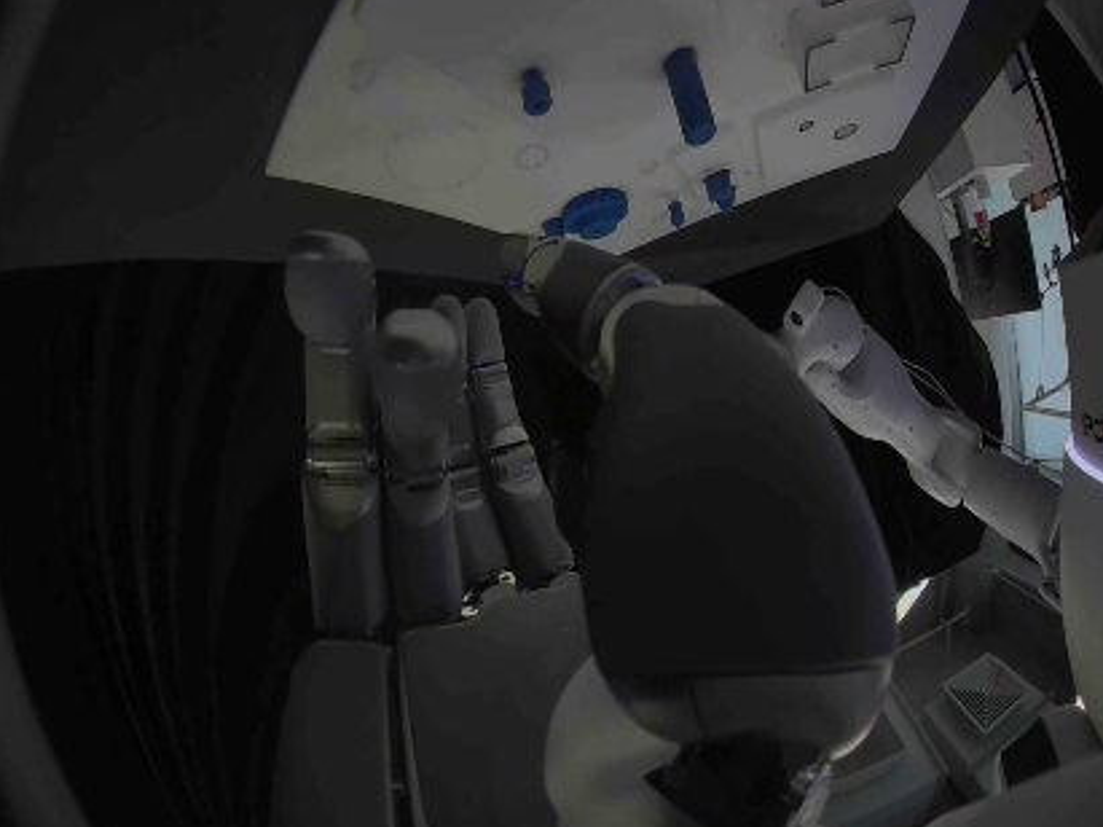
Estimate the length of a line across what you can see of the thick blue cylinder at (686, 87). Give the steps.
Actual size ≈ 3.9 cm
Opposite edges: (676, 52), (702, 142)
Size in the image = sqrt((702 - 676)^2 + (142 - 52)^2) = 94 px
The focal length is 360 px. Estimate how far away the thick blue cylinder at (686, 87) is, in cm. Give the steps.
Depth = focal length * actual size / size in the image = 360 * 3.9 / 94 = 14.9 cm
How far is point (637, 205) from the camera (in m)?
0.331
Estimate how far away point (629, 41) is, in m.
0.134
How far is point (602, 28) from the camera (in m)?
0.124
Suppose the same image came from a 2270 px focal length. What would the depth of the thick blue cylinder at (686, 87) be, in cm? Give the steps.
Depth = focal length * actual size / size in the image = 2270 * 3.9 / 94 = 94.2 cm
